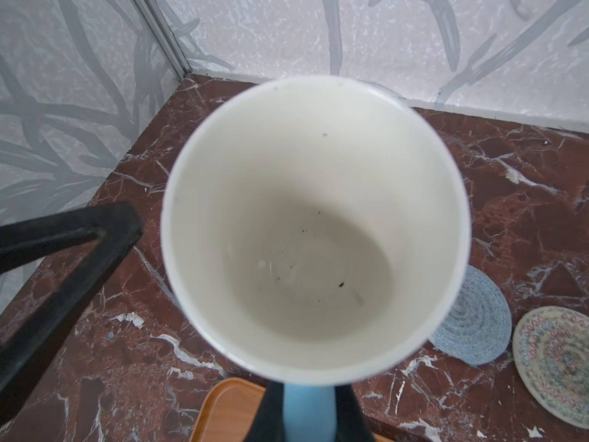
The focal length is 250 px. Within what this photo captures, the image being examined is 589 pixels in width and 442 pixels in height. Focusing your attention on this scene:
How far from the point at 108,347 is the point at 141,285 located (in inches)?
3.25

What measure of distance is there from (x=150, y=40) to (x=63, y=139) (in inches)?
10.60

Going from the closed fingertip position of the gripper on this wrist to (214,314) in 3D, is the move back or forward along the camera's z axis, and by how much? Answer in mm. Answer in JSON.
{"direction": "back", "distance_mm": 28}

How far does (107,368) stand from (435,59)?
2.133ft

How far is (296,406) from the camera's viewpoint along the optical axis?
0.212 ft

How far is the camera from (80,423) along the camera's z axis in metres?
0.318

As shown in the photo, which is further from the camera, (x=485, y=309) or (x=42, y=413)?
(x=42, y=413)

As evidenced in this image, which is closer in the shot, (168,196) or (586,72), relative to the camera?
(168,196)

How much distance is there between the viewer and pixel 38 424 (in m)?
0.326

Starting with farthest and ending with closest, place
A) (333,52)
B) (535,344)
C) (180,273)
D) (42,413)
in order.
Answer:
(333,52) → (42,413) → (535,344) → (180,273)

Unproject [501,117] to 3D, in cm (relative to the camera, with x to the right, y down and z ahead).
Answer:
(34.6, -16.1, 40.0)

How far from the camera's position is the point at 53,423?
0.324 metres

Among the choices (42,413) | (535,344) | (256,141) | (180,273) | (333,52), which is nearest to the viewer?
(180,273)

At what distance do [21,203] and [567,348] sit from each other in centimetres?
79.7

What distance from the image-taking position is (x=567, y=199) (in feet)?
1.054

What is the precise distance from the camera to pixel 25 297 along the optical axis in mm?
414

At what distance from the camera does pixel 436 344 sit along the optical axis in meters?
0.276

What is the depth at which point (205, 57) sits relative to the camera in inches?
23.40

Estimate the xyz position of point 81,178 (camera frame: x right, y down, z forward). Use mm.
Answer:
(-423, -80, 518)

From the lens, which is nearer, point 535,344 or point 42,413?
point 535,344

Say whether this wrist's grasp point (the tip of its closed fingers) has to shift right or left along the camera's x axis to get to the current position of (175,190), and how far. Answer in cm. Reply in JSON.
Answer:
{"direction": "left", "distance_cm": 3.6}

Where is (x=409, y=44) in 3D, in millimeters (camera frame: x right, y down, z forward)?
(189, -272, 402)

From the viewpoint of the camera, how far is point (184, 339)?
33.7cm

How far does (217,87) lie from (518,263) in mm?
613

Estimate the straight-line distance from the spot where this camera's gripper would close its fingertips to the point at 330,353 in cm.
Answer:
3.2

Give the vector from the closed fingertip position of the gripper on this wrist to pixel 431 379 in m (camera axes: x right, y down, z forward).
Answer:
(0.149, 0.113, 0.174)

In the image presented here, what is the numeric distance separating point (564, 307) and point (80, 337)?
0.624 metres
